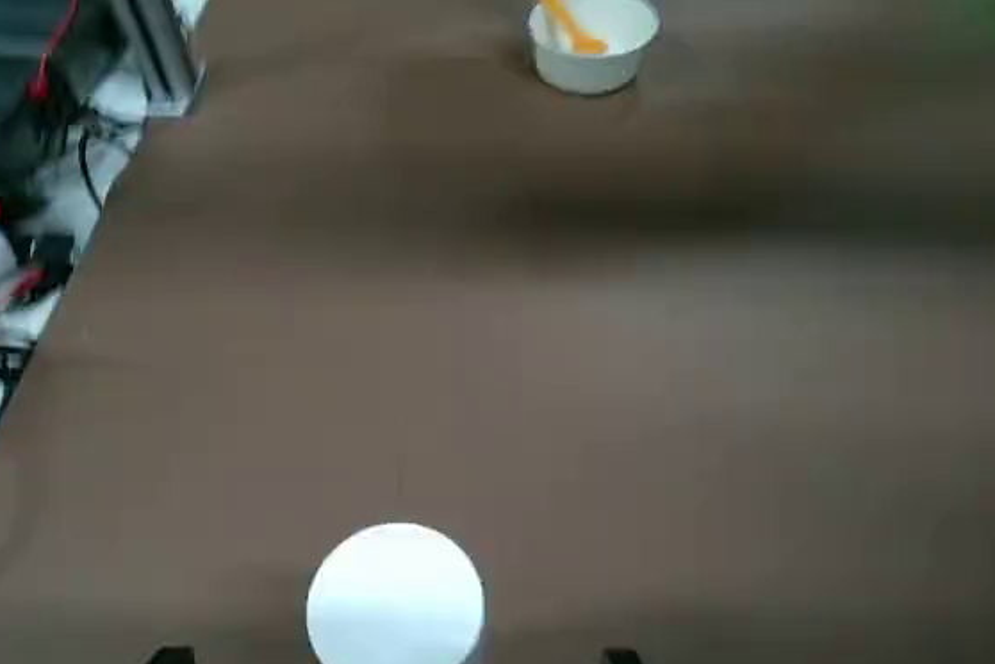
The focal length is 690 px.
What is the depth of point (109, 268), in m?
0.567
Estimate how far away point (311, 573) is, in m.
0.422
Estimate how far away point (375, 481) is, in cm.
45.4
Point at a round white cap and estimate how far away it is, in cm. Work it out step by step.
Pixel: (394, 602)
Edges: (307, 611), (484, 611)
Apparent span = 484 − 307 = 177 px
Actual span ≈ 5.8 cm
Distance = focal length × actual span / apparent span = 690 × 5.8 / 177 = 22.6 cm
